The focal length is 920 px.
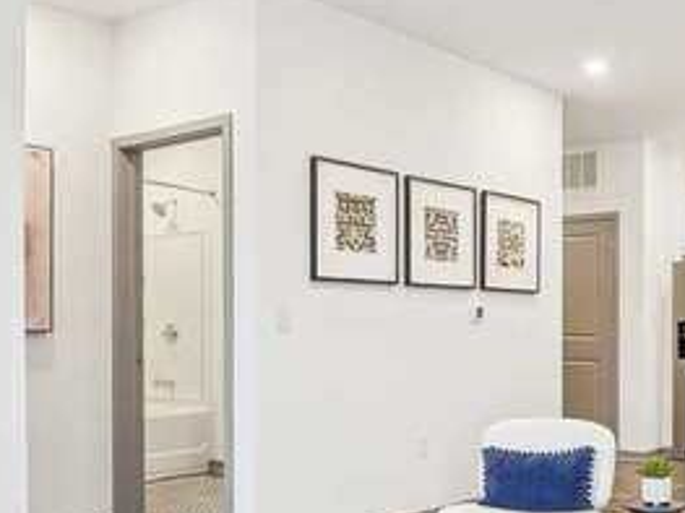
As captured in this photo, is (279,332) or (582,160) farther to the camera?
(582,160)

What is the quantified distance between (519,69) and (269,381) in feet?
8.84

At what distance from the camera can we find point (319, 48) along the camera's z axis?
487cm

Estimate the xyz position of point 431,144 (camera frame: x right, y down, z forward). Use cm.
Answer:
(53, -66, 544)

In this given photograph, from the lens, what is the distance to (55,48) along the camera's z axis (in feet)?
17.1

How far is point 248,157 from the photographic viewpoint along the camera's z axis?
4.58 meters

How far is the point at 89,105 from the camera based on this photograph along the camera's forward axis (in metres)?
5.29

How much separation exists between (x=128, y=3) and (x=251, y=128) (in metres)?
1.08

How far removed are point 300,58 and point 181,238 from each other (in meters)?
3.41

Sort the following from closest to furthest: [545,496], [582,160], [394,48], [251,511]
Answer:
[545,496], [251,511], [394,48], [582,160]

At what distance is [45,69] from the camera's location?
5146mm

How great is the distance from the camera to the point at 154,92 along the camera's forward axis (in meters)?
5.14

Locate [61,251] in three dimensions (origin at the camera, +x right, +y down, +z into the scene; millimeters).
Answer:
(-1398, -13, 5098)

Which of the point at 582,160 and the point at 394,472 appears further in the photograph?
the point at 582,160

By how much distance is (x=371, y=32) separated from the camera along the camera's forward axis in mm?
5132

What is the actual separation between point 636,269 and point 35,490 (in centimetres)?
483

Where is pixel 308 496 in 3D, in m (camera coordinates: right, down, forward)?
(-0.16, 1.19, 4.61)

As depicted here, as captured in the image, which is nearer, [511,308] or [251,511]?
[251,511]

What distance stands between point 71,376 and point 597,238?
4542mm

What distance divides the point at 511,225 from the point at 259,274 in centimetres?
206

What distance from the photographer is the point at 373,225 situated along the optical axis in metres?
5.02

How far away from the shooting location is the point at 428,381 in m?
5.27

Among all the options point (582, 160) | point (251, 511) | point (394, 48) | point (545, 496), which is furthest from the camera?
point (582, 160)
